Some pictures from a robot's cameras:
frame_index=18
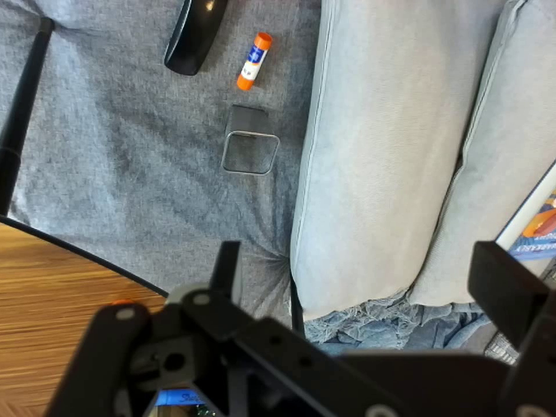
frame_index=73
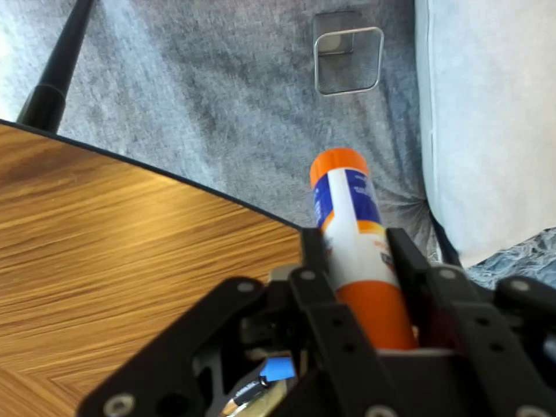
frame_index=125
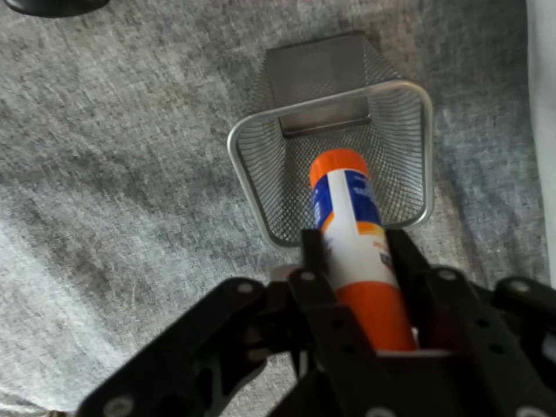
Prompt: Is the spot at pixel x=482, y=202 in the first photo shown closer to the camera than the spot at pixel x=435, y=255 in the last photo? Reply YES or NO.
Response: NO.

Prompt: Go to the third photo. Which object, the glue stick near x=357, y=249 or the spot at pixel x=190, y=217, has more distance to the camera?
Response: The spot at pixel x=190, y=217.

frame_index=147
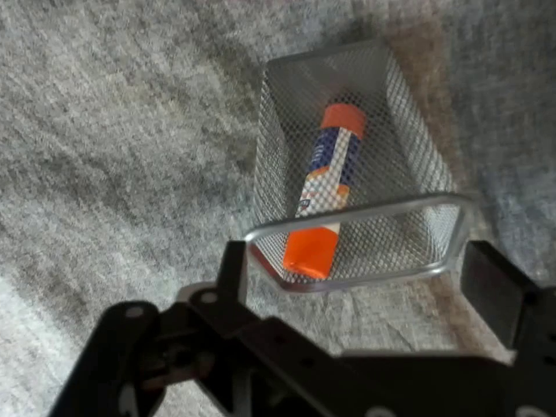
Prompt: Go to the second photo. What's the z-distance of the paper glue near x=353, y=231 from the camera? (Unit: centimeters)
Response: 15.3cm.

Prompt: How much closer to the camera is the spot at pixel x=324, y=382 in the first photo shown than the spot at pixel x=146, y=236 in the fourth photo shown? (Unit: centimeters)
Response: 22.4cm.

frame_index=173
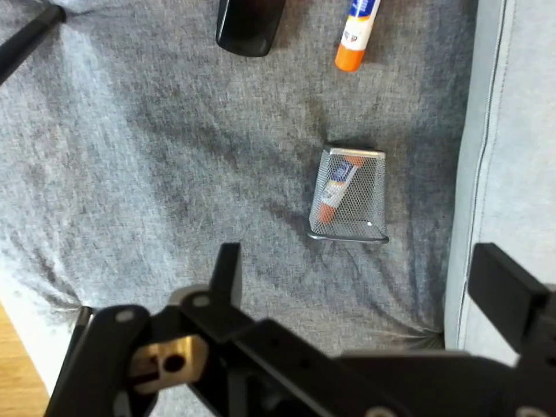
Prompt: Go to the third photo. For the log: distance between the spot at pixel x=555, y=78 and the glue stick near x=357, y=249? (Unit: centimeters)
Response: 13.0cm.

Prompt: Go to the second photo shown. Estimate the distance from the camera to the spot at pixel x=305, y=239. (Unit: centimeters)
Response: 15.5cm.

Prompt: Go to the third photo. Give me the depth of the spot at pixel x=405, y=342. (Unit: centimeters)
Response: 12.2cm.

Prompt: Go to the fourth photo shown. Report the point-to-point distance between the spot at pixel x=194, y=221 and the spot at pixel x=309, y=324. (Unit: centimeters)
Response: 11.7cm.

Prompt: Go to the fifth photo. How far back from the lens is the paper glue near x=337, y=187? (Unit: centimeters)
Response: 54.6cm.

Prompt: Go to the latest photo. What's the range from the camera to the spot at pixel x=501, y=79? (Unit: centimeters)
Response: 36.9cm.

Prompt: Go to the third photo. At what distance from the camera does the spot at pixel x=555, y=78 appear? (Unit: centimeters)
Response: 19.2cm.

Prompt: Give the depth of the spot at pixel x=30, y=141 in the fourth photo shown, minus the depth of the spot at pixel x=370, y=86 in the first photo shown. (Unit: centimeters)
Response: -38.4cm.

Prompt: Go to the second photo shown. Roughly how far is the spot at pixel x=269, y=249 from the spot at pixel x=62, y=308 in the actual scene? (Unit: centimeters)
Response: 15.5cm.

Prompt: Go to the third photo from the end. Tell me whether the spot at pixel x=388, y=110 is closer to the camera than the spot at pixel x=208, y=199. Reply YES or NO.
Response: YES.

